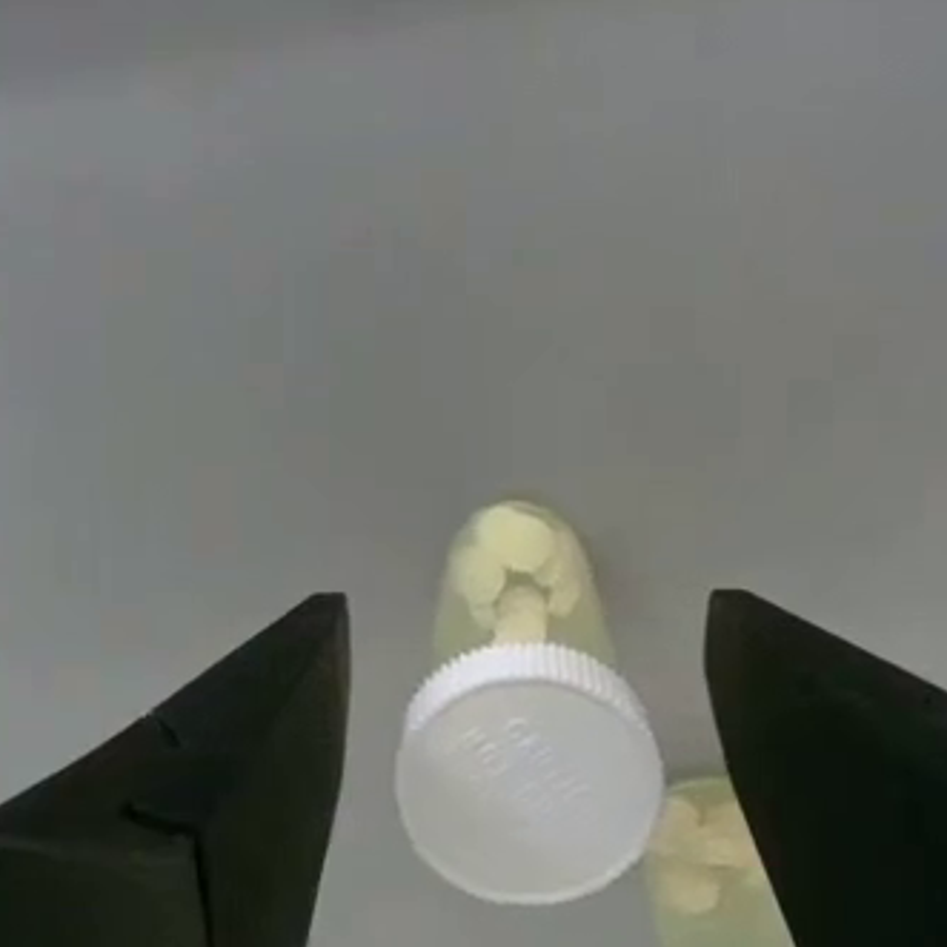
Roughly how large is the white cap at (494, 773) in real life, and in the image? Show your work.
Physical span ≈ 2.4 cm
Edges: (396, 773), (662, 773)
Apparent span = 662 - 396 = 266 px
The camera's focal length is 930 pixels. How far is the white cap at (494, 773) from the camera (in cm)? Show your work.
Distance = focal length * physical span / apparent span = 930 * 2.4 / 266 = 8.4 cm
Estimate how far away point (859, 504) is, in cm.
14.5
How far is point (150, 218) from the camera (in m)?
0.137
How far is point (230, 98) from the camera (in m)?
0.132
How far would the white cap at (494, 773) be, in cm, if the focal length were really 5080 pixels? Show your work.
Distance = focal length * physical span / apparent span = 5080 * 2.4 / 266 = 45.8 cm
